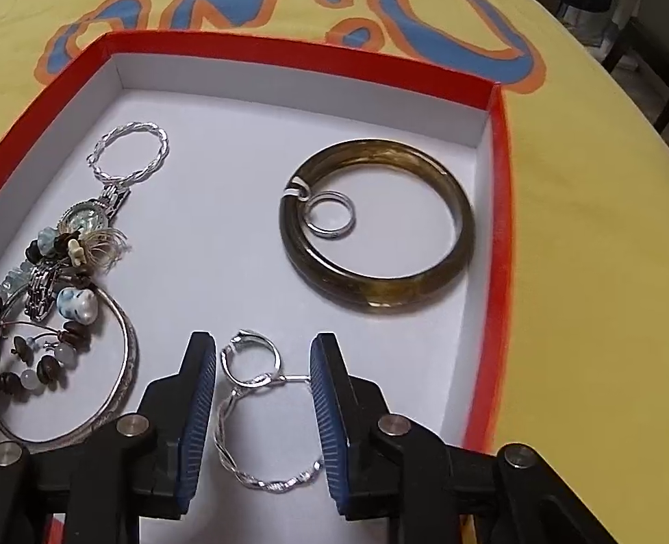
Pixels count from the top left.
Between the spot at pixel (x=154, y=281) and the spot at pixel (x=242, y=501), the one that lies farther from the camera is the spot at pixel (x=154, y=281).
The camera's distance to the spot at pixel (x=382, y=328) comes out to 14.6 centimeters.
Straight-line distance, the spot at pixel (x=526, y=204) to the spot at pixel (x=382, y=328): 9.0 centimeters.
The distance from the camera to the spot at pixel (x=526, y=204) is 17.5 centimeters.
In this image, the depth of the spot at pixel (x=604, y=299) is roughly 15.7 centimeters.
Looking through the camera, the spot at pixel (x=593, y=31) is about 124.5 centimeters away.
